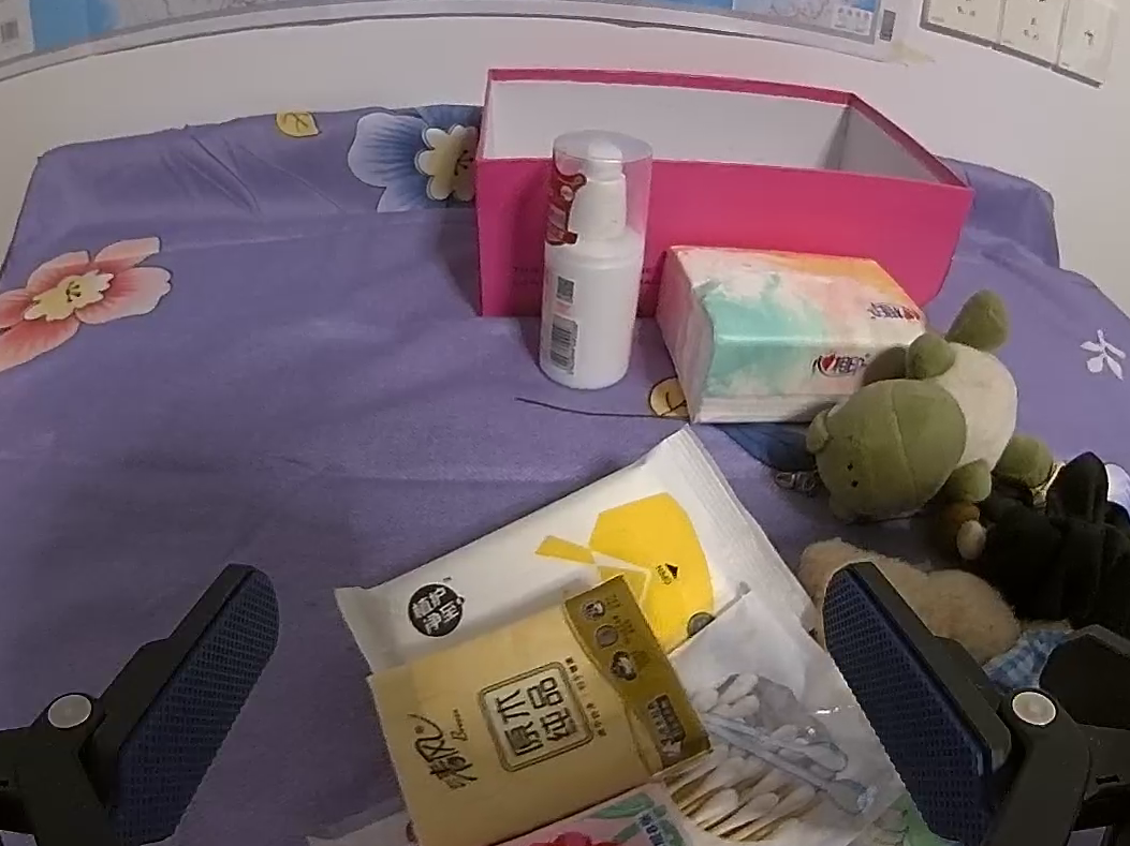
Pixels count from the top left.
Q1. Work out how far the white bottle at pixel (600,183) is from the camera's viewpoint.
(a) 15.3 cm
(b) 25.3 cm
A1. b

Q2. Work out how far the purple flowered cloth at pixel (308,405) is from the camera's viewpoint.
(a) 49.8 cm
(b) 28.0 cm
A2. b

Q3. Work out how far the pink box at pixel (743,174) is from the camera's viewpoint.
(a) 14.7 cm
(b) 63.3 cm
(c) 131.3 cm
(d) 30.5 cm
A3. d

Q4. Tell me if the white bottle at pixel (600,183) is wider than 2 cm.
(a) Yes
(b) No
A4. a

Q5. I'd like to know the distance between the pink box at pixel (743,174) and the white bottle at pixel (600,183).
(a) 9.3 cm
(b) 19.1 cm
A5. a

